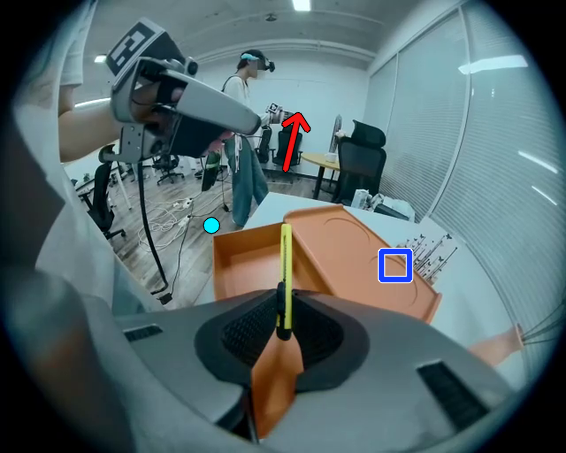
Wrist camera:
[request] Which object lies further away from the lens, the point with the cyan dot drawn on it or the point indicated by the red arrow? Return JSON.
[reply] {"result": "point indicated by the red arrow"}
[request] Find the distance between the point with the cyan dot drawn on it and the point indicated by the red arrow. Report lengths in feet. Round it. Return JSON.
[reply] {"result_ft": 9}
